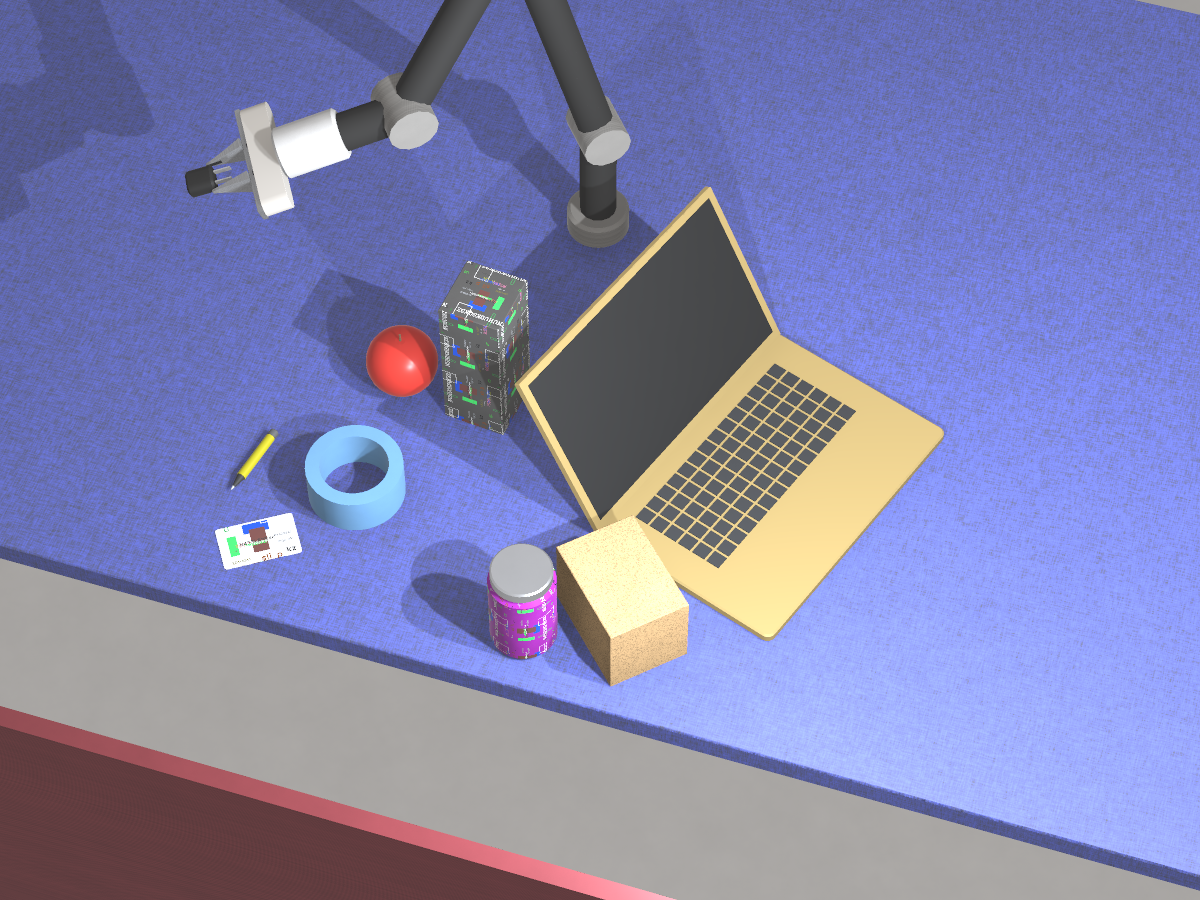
How far apart, point to point, are the box near <484, 346> and the jar near <522, 601>, in feet?
Around 1.0 ft, point to point.
How far apart, point to point, are the laptop near <719, 427> and the card near <258, 541>, in feet?
Around 1.7 ft, point to point.
How far apart, point to point, are pixel <606, 452> and pixel <327, 141>, in feet?
Around 1.5 ft, point to point.
How far apart, point to point, are pixel <651, 400> and pixel <230, 270>, in feet?
Around 1.8 ft, point to point.
How far apart, point to point, are pixel <175, 506> and pixel <722, 771>, in feet?
Around 3.4 ft, point to point.
How far away does pixel <722, 771> sit from the point where this was shot, in feet?
I'd say 13.3 ft.
